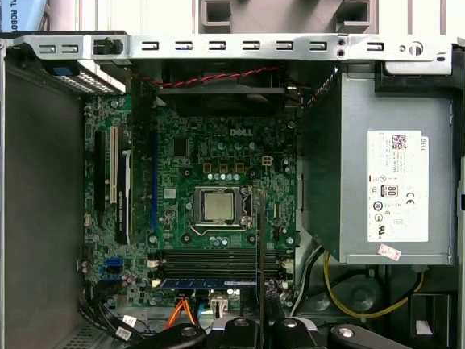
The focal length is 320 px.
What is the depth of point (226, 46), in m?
0.21
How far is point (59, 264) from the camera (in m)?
0.32
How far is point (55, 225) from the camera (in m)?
0.31
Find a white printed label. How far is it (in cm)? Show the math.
Position in the image: (396, 153)
Edge pixels: (398, 130), (398, 241)
Size in the image = 241 - 130 = 111 px
True size: about 7.7 cm
Depth = focal length * true size / size in the image = 320 * 7.7 / 111 = 22.2 cm
